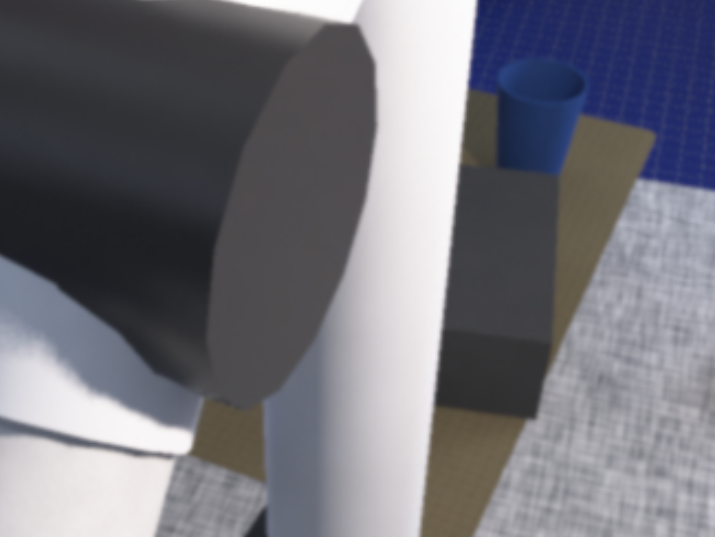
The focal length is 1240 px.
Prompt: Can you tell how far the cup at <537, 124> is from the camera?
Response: 1.146 metres

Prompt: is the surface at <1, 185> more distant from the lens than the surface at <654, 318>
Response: No

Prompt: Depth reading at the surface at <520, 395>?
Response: 0.962 metres

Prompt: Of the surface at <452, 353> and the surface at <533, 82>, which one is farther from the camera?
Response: The surface at <533, 82>

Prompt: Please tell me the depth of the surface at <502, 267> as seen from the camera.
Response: 0.991 metres

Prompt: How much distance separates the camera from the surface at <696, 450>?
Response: 0.962 metres

